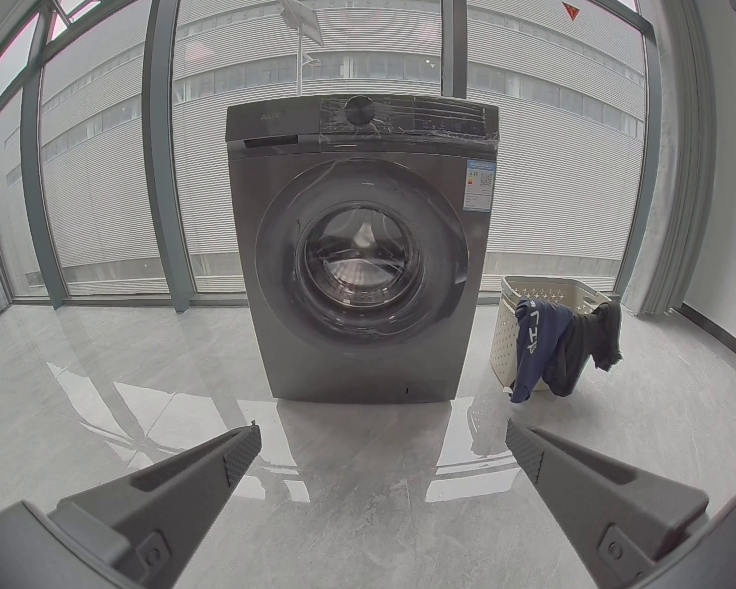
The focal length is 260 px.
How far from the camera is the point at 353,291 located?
637 millimetres

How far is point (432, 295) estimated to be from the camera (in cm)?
63.1

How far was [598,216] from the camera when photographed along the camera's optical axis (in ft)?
4.26

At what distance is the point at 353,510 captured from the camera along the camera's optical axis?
1.635ft

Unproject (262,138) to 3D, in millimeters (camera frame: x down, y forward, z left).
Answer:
(-323, 474, 220)

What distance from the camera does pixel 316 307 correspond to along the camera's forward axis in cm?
64.2

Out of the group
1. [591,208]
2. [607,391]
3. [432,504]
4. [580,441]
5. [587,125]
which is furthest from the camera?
[591,208]

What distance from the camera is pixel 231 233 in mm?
1329

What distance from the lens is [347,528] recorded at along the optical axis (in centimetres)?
45.7

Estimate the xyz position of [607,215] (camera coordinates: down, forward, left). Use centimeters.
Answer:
(-52.8, 129.2, -156.9)

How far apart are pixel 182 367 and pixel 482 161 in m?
1.25

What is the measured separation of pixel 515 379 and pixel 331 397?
0.59m

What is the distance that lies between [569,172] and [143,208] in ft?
8.22

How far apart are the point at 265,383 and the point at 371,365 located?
16.88 inches

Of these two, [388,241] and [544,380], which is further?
[544,380]

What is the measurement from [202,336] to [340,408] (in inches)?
32.03

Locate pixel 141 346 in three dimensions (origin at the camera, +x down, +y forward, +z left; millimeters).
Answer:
(253, 1034, 1110)

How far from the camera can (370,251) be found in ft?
1.95

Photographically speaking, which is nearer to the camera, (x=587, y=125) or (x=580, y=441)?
(x=580, y=441)

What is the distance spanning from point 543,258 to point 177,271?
2171 mm

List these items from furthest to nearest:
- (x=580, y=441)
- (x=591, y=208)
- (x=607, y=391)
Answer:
(x=591, y=208), (x=607, y=391), (x=580, y=441)

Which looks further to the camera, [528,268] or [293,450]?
[528,268]

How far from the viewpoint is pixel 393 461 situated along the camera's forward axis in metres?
0.62
